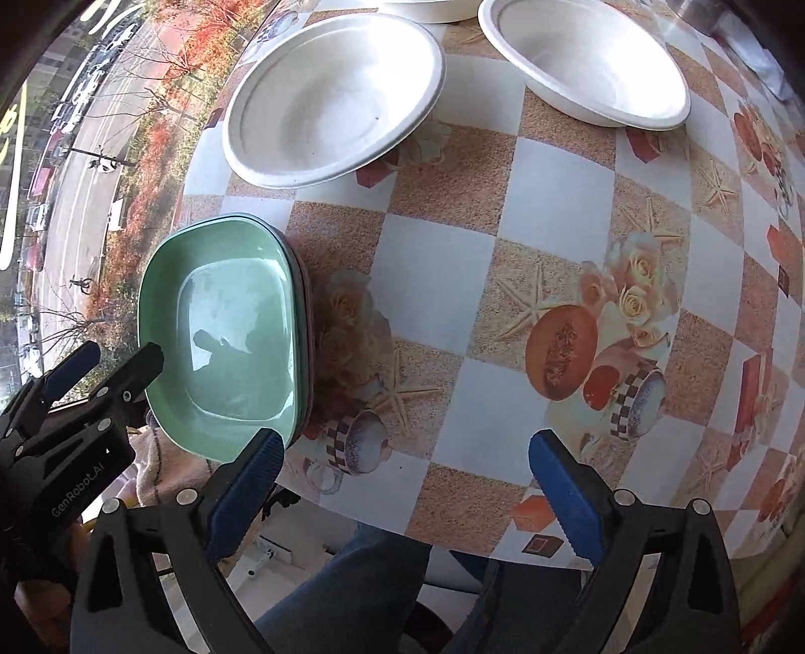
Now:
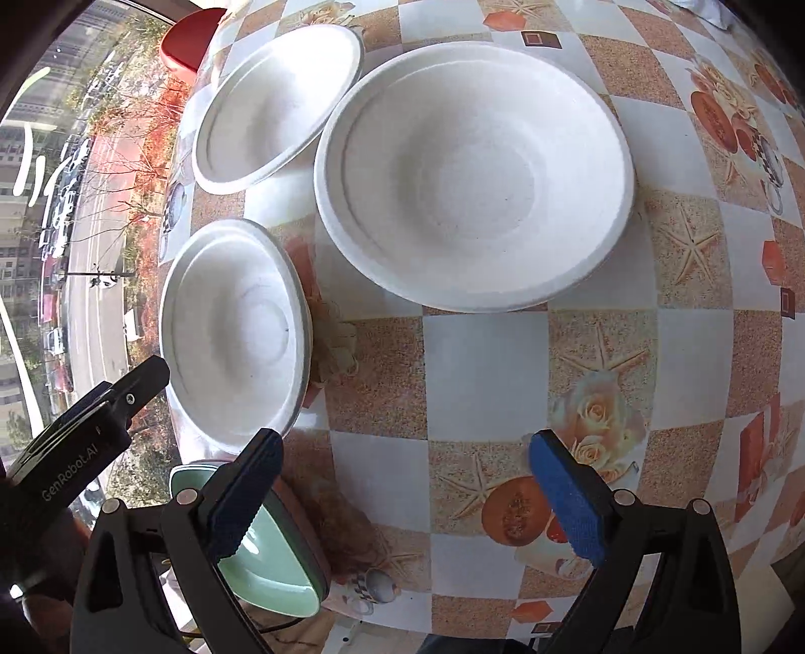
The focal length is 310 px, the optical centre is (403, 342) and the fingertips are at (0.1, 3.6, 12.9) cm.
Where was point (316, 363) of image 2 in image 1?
[397, 149]
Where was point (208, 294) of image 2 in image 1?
[302, 76]
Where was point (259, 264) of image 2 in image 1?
[374, 63]
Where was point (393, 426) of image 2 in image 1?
[463, 216]
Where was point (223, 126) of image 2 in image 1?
out of view
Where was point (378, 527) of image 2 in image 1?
[398, 344]
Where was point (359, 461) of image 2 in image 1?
[408, 251]
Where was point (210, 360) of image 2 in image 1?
[276, 128]
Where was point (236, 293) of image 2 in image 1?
[333, 85]
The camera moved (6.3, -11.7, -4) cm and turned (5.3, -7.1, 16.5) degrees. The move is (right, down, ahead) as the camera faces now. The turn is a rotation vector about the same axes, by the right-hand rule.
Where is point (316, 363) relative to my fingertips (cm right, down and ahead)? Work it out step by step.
In image 1: (397, 149)
Lens distortion: too large to triangulate
Estimated depth ≈ 17.7 cm
Right of the camera = (x - centre x) × depth / focal length = (316 - 403) × 17.7 / 310 = -5.0 cm
Down from the camera = (y - centre y) × depth / focal length = (363 - 342) × 17.7 / 310 = 1.2 cm
Offset = (right, down, depth) - fingertips = (-5.0, 1.2, 17.7) - (0.1, 3.6, 12.9) = (-5.1, -2.4, 4.8) cm
Between the fingers? no
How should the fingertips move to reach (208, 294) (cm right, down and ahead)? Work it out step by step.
In image 1: (302, 76)
Lens distortion: too large to triangulate
Estimated depth ≈ 18.8 cm
Right of the camera ≈ -14.0 cm
Down from the camera ≈ -3.5 cm
Offset = (right, down, depth) - fingertips = (-14.0, -3.5, 18.8) - (0.1, 3.6, 12.9) = (-14.1, -7.1, 5.9) cm
Between the fingers? no
